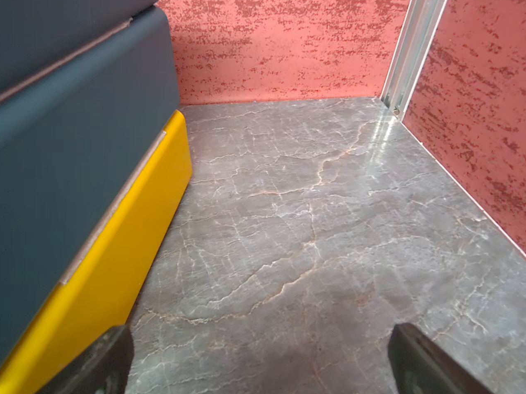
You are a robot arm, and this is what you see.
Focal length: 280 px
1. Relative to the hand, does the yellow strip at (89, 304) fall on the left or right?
left
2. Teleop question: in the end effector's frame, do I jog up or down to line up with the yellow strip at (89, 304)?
down
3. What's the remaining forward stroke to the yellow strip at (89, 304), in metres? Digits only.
0.039
